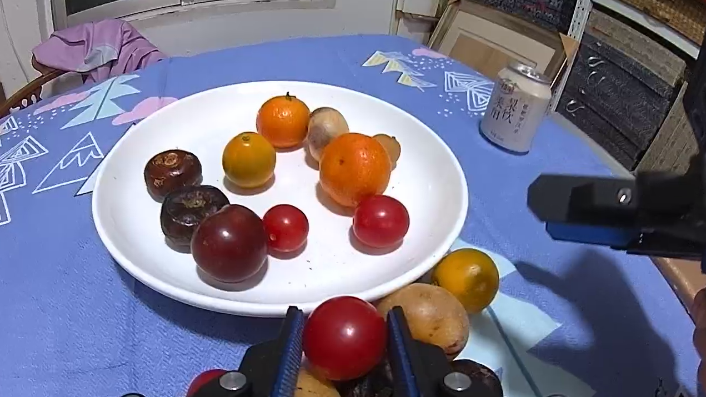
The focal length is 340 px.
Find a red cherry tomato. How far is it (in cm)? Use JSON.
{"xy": [344, 337], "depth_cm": 10.9}
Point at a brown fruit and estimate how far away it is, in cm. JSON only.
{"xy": [436, 317], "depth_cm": 14.0}
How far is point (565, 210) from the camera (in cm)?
10.6
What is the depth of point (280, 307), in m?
0.134
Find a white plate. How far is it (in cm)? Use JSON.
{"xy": [427, 181], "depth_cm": 24.8}
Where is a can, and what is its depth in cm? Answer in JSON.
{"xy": [520, 99], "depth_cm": 29.3}
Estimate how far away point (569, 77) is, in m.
0.946
